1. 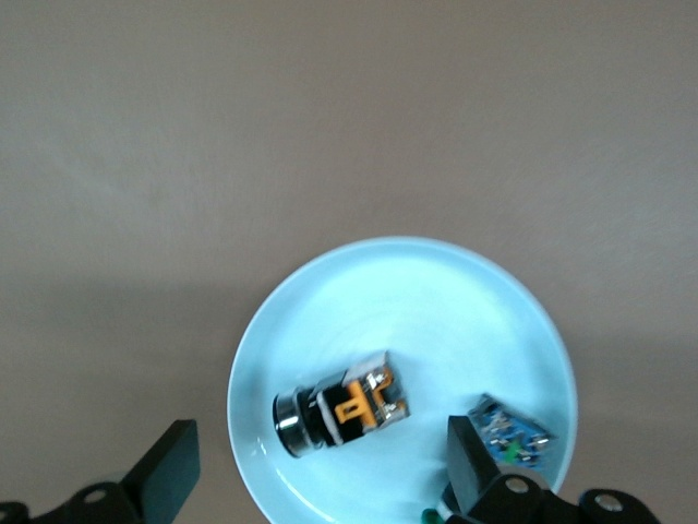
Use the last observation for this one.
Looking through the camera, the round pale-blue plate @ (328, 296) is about 24.1 cm away.
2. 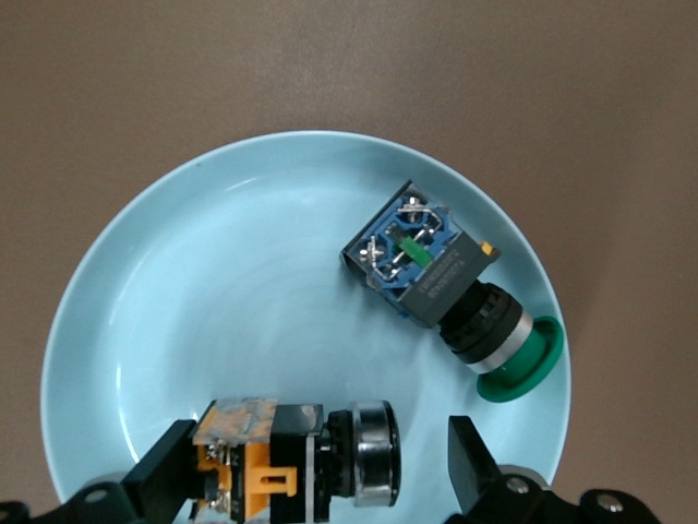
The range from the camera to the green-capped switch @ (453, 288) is 13.9 cm.
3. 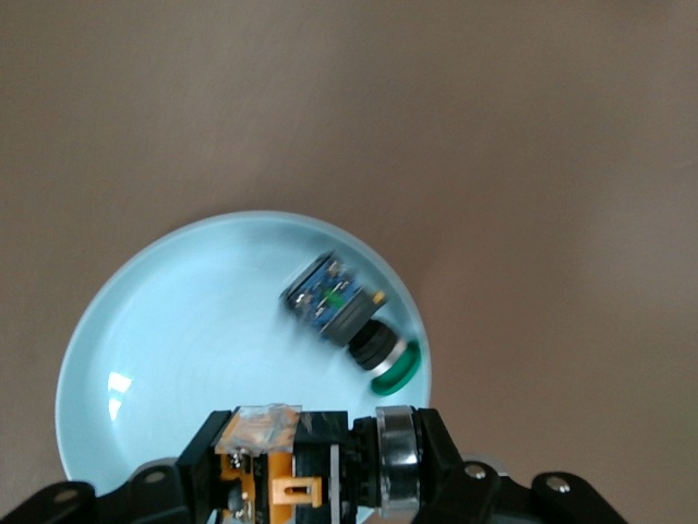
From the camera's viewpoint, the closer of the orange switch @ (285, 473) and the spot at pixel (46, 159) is the orange switch @ (285, 473).
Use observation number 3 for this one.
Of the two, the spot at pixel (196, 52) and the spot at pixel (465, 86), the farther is the spot at pixel (465, 86).
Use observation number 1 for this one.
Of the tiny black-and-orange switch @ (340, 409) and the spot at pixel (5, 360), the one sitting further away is the spot at pixel (5, 360).
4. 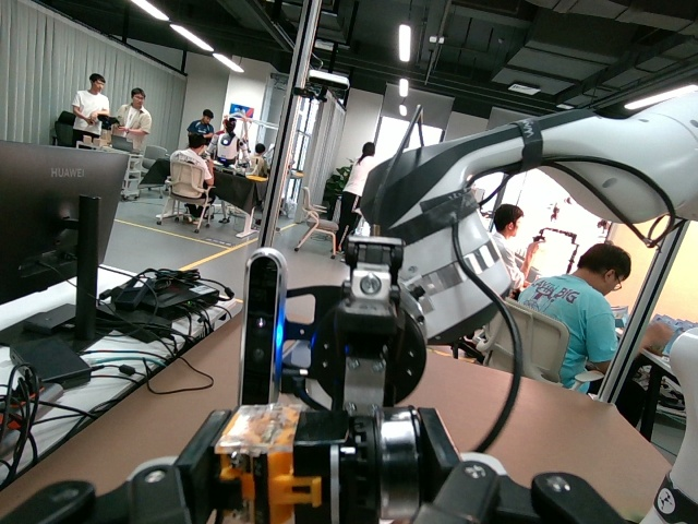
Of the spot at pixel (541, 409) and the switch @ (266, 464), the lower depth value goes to the switch @ (266, 464).
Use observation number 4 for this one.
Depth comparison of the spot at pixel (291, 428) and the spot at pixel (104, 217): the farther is the spot at pixel (104, 217).
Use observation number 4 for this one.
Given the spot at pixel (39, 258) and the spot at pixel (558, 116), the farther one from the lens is the spot at pixel (39, 258).
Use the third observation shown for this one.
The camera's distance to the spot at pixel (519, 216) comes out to 28.5 cm.
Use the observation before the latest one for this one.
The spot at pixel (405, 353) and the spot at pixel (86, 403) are 15.9 cm apart.
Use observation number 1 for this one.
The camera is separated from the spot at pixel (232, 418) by 23.0 cm.
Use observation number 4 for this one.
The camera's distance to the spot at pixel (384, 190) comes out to 41.7 cm.
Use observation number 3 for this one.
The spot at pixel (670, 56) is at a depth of 32.6 cm.
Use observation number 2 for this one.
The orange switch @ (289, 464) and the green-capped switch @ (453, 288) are 7.6 cm apart.
